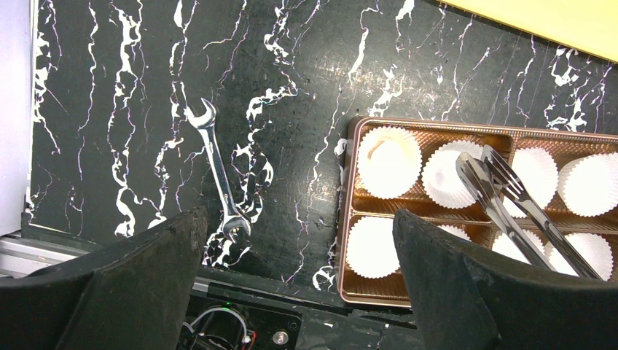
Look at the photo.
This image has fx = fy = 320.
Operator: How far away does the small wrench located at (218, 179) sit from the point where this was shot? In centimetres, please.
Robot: 37.4
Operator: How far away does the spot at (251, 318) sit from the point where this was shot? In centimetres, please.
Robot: 41.1
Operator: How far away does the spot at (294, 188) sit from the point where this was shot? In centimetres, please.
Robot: 37.6
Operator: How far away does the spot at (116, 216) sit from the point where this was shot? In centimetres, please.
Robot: 38.7
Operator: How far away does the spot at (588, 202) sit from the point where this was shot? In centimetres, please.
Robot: 34.3
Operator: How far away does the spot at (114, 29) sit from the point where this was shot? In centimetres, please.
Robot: 33.9
